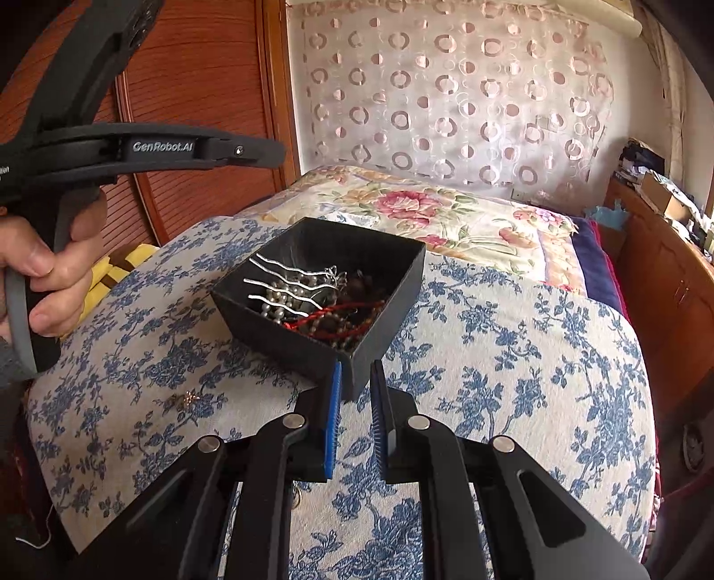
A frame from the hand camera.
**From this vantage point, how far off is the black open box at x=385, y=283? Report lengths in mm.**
Depth: 248 mm.

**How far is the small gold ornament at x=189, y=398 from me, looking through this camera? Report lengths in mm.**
Roughly 181 mm from the viewpoint.

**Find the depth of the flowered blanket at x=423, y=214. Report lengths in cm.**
Maybe 100.7 cm.

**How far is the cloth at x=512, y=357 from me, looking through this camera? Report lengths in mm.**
It's about 196 mm away.

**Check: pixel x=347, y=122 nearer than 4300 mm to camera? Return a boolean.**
true

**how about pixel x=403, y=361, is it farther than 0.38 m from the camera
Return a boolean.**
false

